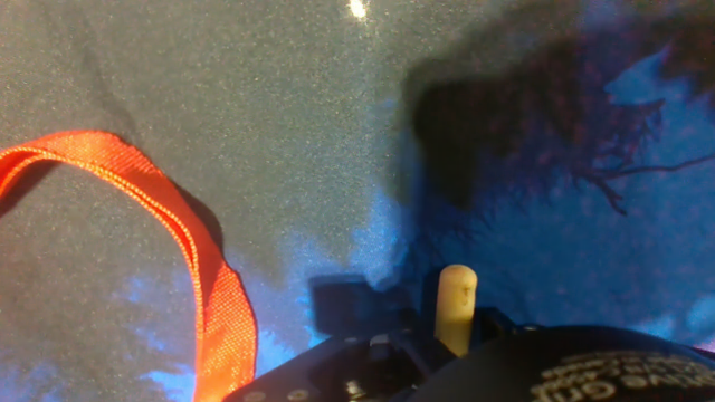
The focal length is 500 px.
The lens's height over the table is 0.190 meters.
